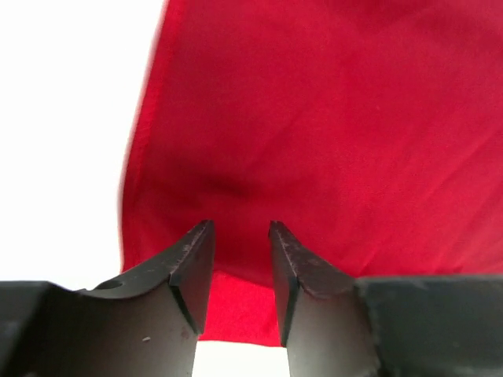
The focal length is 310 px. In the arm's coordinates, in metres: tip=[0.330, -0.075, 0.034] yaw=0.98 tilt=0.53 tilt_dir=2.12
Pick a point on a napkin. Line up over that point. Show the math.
Napkin: at (314, 118)
Spot straight below the gripper: (233, 206)
Offset right in the picture ≈ 0.044 m
Offset up in the picture ≈ 0.046 m
Picture right, in the arm's axes = (cos(yaw), sin(yaw)) = (cos(0.98), sin(0.98)) = (0.557, 0.830)
Picture up, in the arm's axes = (-sin(yaw), cos(yaw)) = (-0.830, 0.557)
Move = offset right × picture right + offset up × picture up = 0.044 × (0.557, 0.830) + 0.046 × (-0.830, 0.557) = (-0.014, 0.062) m
New position = tip + move = (0.330, -0.075) + (-0.014, 0.062) = (0.316, -0.013) m
Distance to move = √((-0.014)² + 0.062²) = 0.064 m
Lined up before the move (within 0.02 m)? 0.064 ≥ 0.02, so no
